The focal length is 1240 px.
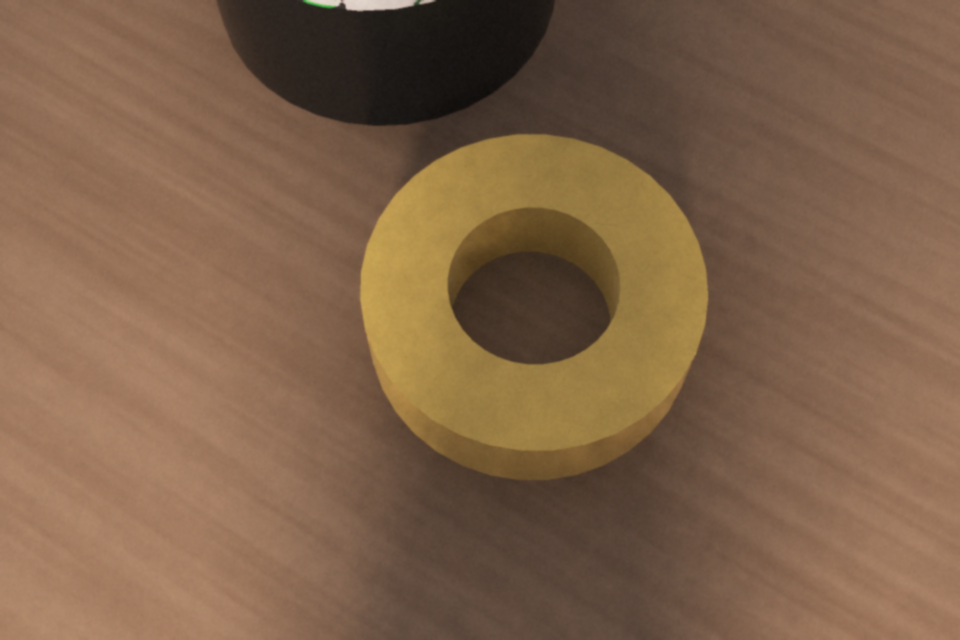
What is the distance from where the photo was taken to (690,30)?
0.274 meters

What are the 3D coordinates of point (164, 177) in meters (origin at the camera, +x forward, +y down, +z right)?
(0.260, -0.030, -0.066)

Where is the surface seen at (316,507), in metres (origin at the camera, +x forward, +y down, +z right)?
(0.232, 0.035, -0.031)

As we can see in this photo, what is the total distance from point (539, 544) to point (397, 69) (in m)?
0.097

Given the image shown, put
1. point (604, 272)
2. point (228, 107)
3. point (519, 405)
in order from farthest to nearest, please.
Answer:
point (228, 107) → point (604, 272) → point (519, 405)

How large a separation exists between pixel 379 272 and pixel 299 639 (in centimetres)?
6.8

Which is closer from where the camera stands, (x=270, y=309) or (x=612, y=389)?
(x=612, y=389)

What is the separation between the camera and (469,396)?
221 millimetres

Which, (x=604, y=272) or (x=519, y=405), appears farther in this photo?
(x=604, y=272)

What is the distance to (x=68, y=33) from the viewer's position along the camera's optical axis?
0.274 metres

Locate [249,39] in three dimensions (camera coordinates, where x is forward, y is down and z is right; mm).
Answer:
(254, -58, -47)

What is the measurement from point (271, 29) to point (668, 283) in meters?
0.092

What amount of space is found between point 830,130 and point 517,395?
0.097 meters

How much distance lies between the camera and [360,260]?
0.252 metres

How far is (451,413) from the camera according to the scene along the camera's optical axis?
0.720 feet

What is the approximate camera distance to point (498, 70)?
262 millimetres

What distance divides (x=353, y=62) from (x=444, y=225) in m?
0.039

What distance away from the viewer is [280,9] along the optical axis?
0.769ft

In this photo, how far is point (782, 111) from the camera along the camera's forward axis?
26.6cm

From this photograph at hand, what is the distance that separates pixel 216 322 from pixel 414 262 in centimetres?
4.5

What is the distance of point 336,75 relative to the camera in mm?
249

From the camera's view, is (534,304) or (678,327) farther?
(534,304)

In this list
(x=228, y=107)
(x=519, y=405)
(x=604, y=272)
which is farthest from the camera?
(x=228, y=107)
